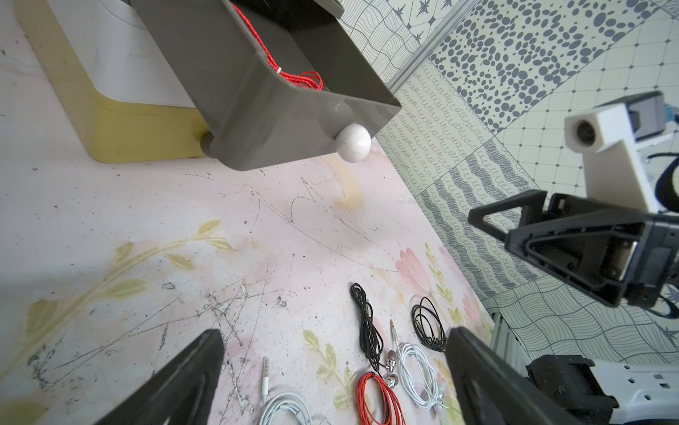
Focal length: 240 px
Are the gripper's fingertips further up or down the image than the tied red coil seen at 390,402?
up
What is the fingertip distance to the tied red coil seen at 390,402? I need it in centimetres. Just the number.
25.5
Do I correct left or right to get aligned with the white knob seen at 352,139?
right
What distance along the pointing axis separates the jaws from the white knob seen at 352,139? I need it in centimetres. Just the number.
12.1
